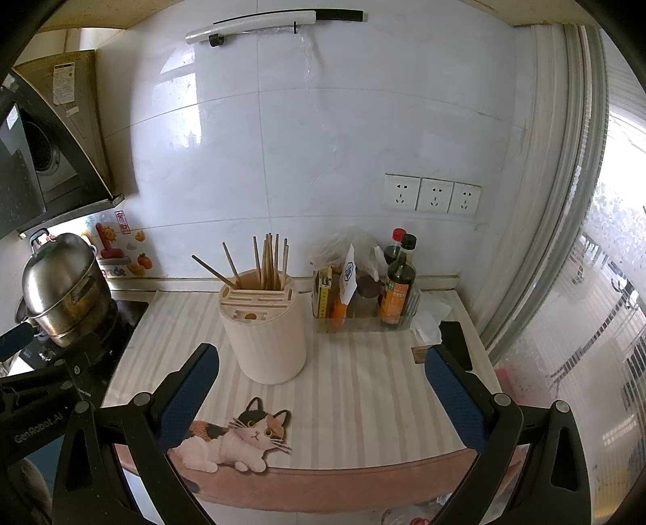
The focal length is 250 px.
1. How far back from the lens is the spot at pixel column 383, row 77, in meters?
0.374 meters
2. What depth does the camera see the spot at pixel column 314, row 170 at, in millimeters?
509 millimeters
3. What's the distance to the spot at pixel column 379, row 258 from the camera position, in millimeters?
535 millimeters
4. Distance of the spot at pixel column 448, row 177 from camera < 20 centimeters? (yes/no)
no
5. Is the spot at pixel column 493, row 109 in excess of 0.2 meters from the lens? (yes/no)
yes
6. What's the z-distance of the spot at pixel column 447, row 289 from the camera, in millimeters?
711 millimeters
